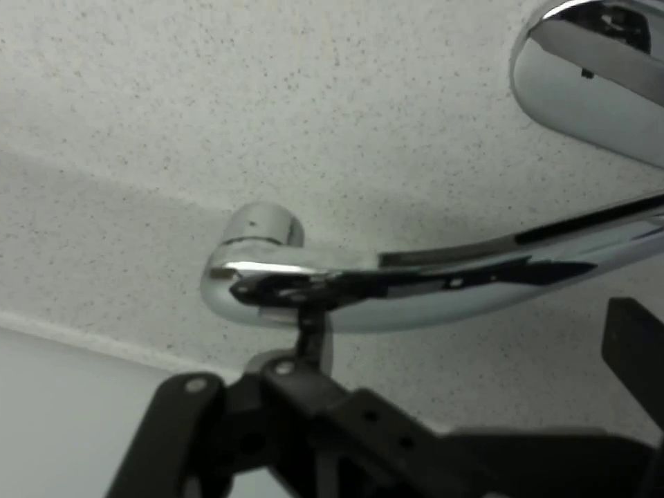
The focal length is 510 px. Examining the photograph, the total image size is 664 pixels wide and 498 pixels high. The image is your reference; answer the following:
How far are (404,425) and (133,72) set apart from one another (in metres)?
0.23

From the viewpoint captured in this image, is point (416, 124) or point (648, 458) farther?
point (416, 124)

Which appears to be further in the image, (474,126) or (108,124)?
(108,124)

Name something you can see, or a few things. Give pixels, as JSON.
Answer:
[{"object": "faucet spout", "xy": [476, 287]}]

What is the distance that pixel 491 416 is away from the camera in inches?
9.53

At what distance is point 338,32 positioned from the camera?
0.722 ft

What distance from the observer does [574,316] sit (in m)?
0.30

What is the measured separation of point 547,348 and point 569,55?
6.18 inches

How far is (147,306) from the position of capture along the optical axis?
9.89 inches

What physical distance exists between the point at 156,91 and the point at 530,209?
20.0 cm

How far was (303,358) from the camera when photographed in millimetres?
122

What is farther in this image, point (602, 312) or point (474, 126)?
point (602, 312)

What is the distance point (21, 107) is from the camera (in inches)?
11.30

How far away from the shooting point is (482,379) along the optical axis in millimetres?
255

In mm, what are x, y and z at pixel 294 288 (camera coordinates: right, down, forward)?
(-10, 11, 144)

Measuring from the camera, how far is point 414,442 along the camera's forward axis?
84 millimetres

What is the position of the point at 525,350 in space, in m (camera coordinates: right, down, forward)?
(0.107, 0.056, 0.273)

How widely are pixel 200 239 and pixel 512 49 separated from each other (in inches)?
7.30
